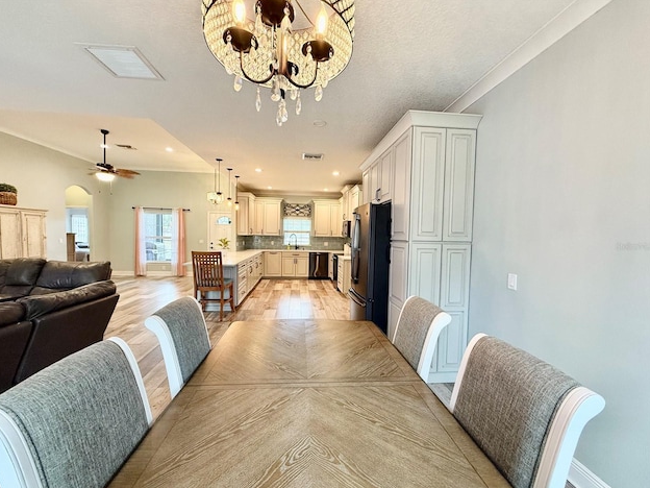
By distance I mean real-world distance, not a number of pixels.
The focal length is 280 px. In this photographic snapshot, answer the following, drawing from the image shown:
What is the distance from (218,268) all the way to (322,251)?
14.6ft

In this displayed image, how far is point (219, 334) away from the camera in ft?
12.1

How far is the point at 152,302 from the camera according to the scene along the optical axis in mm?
5221

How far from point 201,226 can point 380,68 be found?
719 cm

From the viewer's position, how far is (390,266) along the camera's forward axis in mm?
3130

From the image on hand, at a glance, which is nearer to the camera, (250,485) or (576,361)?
(250,485)

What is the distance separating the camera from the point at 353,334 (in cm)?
166

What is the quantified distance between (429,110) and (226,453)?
3.23 metres

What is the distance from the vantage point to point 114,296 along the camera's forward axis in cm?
301

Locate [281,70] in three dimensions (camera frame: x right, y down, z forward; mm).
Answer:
(-203, -807, 1305)

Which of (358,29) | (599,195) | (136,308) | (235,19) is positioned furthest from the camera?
(136,308)

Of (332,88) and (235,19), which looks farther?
(332,88)

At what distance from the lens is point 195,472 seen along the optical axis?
0.67 meters

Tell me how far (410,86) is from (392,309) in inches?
84.7

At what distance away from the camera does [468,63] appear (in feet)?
6.94

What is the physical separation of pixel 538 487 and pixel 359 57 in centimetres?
239

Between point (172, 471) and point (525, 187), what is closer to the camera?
point (172, 471)

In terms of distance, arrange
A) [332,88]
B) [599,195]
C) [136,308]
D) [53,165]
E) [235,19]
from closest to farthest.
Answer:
1. [235,19]
2. [599,195]
3. [332,88]
4. [136,308]
5. [53,165]

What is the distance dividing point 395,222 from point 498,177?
1.01 m

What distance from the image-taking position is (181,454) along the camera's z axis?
28.7 inches

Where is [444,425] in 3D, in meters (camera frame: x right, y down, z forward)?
(0.37, 0.57, 0.88)

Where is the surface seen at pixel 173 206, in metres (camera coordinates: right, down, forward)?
(-4.35, -1.06, 7.96)

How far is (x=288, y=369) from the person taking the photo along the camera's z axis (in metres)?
1.22
